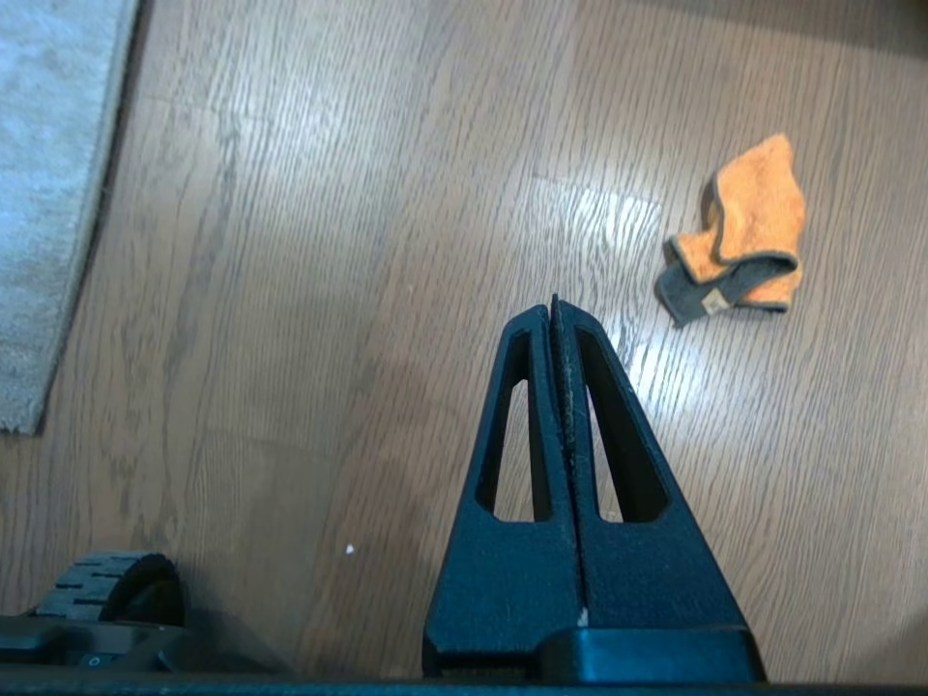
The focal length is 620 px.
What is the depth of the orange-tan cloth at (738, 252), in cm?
58.2
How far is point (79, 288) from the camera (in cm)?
59.5
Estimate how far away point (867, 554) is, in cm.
56.7
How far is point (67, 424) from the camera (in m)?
0.593
